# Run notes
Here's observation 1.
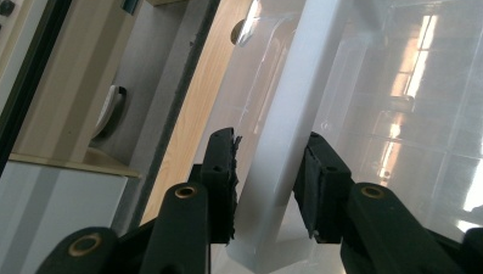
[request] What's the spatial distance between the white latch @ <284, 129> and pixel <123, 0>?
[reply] About 146.7 centimeters.
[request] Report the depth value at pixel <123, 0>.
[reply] About 125.8 centimeters.
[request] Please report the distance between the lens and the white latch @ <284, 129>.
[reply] About 9.1 centimeters.
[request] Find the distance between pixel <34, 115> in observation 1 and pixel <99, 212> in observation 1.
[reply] About 57.3 centimeters.
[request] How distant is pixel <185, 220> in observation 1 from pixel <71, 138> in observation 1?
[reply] About 138.3 centimeters.
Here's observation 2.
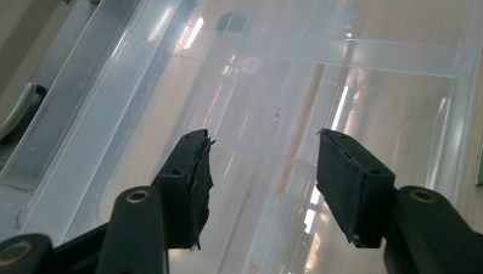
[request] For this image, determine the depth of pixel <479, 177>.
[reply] About 23.8 centimeters.
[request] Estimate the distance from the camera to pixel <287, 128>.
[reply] About 31.7 centimeters.
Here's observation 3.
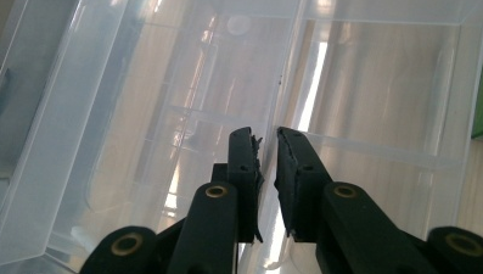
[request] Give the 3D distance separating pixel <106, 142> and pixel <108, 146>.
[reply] About 0.9 centimeters.
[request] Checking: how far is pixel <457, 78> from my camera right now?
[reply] About 24.6 centimeters.
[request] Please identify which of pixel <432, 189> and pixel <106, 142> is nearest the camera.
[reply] Pixel <432, 189>.
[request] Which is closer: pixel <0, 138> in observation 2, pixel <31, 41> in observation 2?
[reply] Pixel <31, 41> in observation 2.
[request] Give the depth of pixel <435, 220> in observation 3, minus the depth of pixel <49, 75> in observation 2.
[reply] -131.7 centimeters.
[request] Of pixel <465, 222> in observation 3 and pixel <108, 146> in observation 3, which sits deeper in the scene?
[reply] Pixel <108, 146> in observation 3.
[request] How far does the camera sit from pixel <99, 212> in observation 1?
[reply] About 135.7 centimeters.
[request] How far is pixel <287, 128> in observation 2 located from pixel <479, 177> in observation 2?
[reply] About 18.2 centimeters.
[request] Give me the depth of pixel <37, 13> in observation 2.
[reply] About 103.1 centimeters.
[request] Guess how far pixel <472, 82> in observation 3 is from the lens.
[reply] About 24.2 centimeters.
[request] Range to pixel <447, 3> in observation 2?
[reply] About 30.3 centimeters.
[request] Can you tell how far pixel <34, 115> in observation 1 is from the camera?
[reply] About 108.1 centimeters.
